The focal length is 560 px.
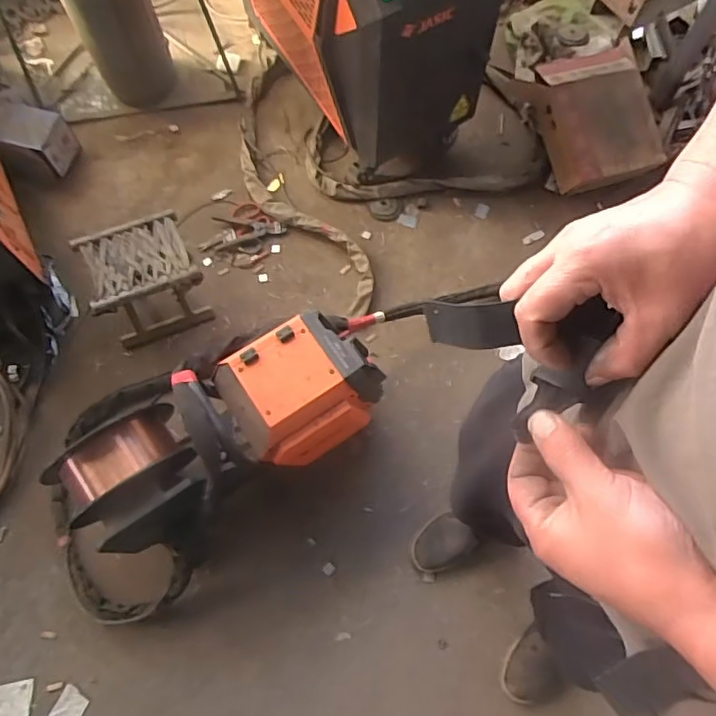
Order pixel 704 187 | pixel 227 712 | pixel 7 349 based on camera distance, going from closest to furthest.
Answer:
pixel 704 187, pixel 227 712, pixel 7 349

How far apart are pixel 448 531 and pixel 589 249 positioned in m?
1.02

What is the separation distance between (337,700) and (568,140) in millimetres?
1451

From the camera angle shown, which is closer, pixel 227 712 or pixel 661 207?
pixel 661 207

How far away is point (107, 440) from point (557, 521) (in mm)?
863

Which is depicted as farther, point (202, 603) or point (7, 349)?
point (7, 349)

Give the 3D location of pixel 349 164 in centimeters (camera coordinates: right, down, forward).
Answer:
(-2.4, -53.6, 155.6)

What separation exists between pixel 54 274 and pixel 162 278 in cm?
38.8

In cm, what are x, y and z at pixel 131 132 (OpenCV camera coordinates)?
(-65.7, -65.4, 163.0)

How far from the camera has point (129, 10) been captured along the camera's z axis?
146.3 cm

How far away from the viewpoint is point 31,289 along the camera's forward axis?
1.28 meters

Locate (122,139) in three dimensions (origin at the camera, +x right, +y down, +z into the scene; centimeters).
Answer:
(-68.0, -63.1, 162.2)

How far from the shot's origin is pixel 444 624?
120.9 centimetres

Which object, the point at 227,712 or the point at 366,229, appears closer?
the point at 227,712

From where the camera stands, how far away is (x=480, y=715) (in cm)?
113.9

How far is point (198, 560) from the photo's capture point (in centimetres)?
115.8

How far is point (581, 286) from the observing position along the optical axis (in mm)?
307

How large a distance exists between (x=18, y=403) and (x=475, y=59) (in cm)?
136.5

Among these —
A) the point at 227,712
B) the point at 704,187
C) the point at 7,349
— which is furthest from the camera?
the point at 7,349

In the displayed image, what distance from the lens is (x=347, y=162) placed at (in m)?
1.56

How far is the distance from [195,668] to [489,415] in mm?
947

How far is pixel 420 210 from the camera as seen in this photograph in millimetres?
1538

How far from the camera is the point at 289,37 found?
1.44 metres
